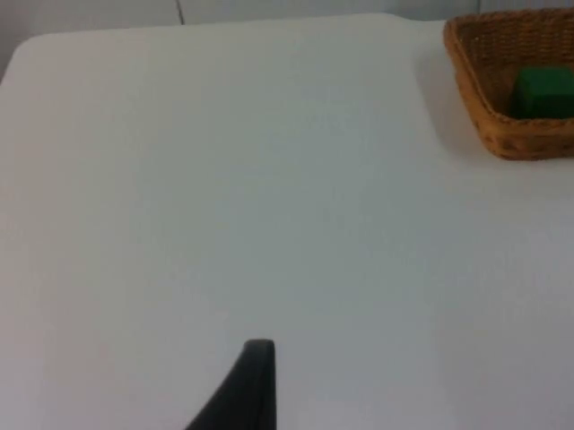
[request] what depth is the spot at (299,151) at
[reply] Approximately 0.572 m.
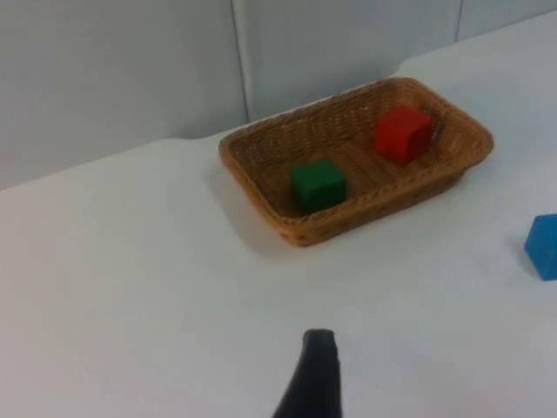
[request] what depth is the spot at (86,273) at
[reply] Approximately 0.595 m.
